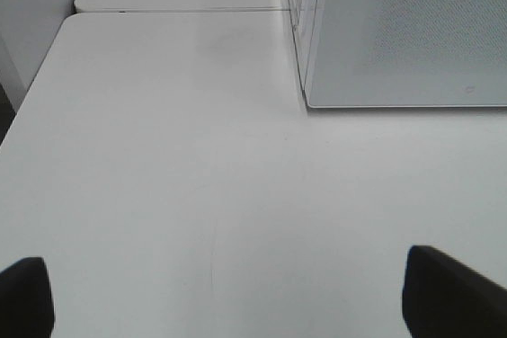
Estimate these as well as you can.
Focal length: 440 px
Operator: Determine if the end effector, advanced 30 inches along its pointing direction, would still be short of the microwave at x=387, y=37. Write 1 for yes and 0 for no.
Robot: 0
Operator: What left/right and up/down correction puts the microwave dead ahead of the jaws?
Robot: 6.8 inches to the right, 1.2 inches up
